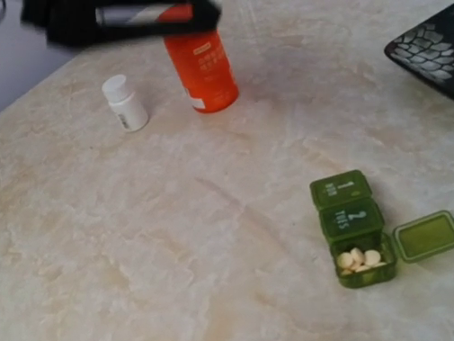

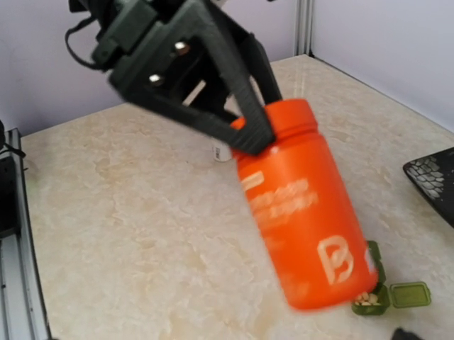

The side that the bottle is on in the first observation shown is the left.
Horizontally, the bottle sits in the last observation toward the right.
